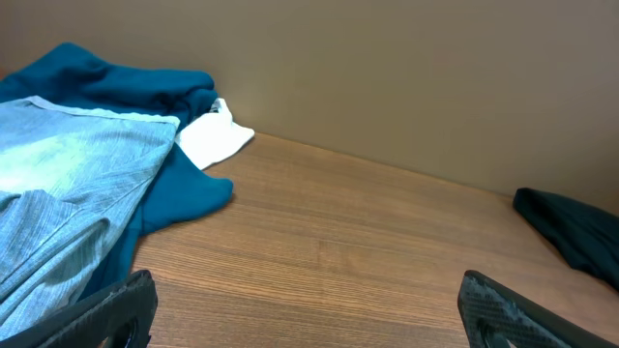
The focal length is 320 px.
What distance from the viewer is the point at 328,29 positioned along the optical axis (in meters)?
0.520

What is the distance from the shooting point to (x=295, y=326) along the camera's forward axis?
282mm

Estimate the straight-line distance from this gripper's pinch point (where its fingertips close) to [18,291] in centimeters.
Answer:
19.1

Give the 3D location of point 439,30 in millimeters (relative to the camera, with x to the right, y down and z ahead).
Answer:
(217, -244, 526)

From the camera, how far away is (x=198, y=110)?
512 mm

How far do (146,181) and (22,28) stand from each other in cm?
40.3

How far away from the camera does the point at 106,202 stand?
0.963ft

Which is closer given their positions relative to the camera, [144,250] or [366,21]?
[144,250]

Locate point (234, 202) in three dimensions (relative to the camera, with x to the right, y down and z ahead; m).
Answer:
(-0.099, 0.036, 0.407)

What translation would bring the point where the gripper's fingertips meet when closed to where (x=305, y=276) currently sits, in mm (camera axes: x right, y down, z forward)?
(-5, 75, 241)

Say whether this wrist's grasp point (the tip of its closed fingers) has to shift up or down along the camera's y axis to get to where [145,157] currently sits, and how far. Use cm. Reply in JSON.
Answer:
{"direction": "up", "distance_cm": 5.5}

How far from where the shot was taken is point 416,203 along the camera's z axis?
1.830 ft

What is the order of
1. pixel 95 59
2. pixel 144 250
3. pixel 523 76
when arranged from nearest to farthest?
pixel 144 250 < pixel 95 59 < pixel 523 76

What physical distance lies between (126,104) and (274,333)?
16.25 inches

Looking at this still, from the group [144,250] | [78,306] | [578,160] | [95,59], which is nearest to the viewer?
[78,306]

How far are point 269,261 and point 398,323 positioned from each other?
0.485 feet

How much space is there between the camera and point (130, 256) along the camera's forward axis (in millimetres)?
283

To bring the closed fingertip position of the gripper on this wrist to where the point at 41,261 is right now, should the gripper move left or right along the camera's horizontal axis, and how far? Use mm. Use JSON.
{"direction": "left", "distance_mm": 170}

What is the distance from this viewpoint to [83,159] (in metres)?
0.331

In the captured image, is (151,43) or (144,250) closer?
(144,250)

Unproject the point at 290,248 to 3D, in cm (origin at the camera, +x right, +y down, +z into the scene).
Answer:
(-2.3, 8.6, 36.6)

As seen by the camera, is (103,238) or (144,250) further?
(144,250)

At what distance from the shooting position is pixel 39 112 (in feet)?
1.343

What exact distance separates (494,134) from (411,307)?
1.501 ft

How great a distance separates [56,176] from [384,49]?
49.3cm

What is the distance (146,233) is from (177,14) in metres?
0.368

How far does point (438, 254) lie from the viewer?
443 millimetres
